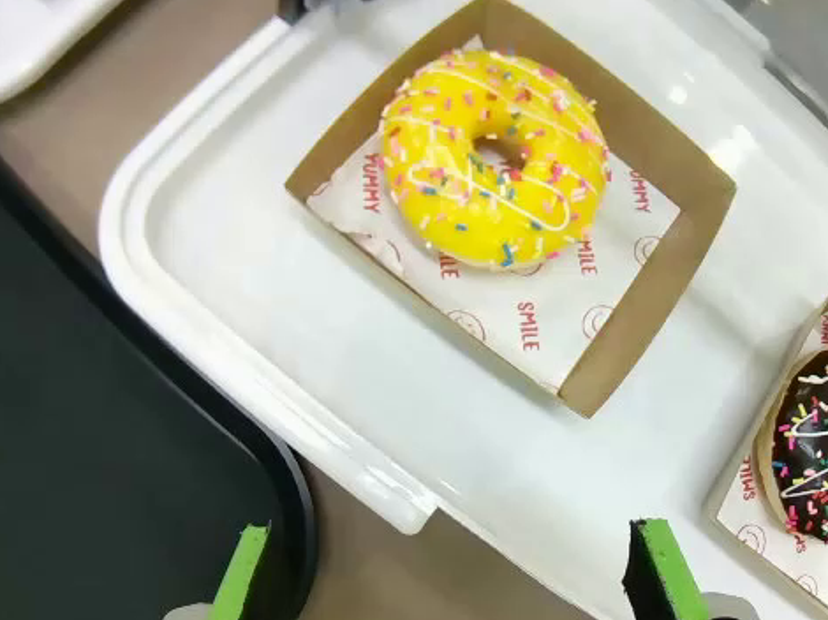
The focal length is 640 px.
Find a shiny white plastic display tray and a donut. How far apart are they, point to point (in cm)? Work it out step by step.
Shiny white plastic display tray: at (291, 321), depth ≈ 23.5 cm
Donut: at (494, 217), depth ≈ 22.8 cm
Offset across the image ≈ 8.6 cm
Depth offset = 23.5 − 22.8 = 0.7 cm
Distance = √(offset across the image² + depth offset²) = √(8.6² + 0.7²) = 8.6 cm
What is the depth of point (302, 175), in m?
0.234
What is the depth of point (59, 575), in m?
0.205
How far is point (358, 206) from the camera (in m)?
0.242
